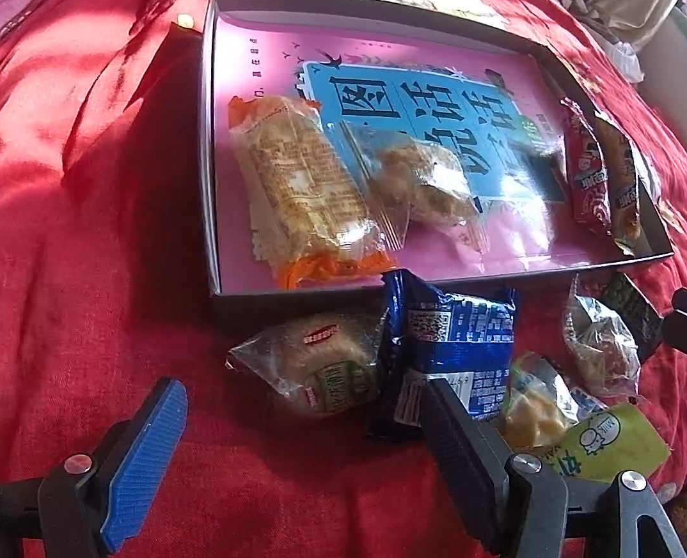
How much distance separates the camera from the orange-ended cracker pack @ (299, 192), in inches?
6.1 inches
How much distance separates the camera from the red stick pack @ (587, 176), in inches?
8.8 inches
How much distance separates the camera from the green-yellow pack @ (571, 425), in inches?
5.4 inches
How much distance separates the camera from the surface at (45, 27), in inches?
6.9 inches
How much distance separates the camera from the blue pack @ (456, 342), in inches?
5.3 inches
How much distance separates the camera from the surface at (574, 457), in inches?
5.0 inches
